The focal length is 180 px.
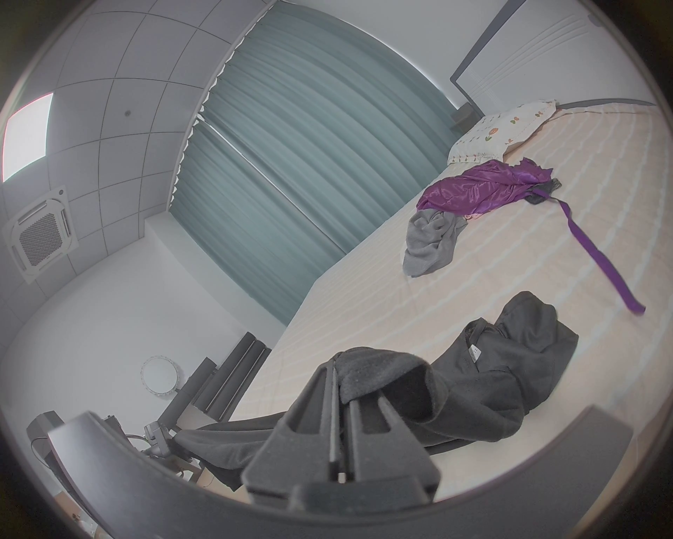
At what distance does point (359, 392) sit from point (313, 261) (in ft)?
6.66

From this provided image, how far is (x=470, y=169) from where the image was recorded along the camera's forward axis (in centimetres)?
43.3

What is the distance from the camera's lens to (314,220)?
182.4cm

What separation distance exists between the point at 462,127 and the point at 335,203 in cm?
130.3

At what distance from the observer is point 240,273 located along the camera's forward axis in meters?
2.46

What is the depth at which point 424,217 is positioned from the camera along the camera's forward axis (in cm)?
47.0

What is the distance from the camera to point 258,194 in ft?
5.95

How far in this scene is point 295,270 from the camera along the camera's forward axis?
7.205 feet

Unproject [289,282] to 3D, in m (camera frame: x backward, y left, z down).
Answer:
(-2.313, 0.600, 0.163)

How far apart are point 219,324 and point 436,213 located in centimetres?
292.2

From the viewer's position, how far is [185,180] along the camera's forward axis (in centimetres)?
193.7

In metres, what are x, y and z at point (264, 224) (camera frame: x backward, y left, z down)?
(-1.985, 0.822, -0.522)

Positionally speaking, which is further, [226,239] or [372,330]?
[226,239]

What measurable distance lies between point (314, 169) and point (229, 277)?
6.676ft

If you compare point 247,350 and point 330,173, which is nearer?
point 330,173

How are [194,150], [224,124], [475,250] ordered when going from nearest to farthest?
[475,250] → [224,124] → [194,150]

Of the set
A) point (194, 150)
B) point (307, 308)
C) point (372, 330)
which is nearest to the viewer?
point (372, 330)

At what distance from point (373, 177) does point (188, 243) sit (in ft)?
9.05

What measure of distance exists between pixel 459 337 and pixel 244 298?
281.0 centimetres

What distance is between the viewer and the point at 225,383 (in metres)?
1.77

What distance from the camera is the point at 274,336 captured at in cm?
256.3

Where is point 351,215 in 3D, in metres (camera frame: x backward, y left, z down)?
(-1.710, -0.149, -0.524)

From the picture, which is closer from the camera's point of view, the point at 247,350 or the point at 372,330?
the point at 372,330
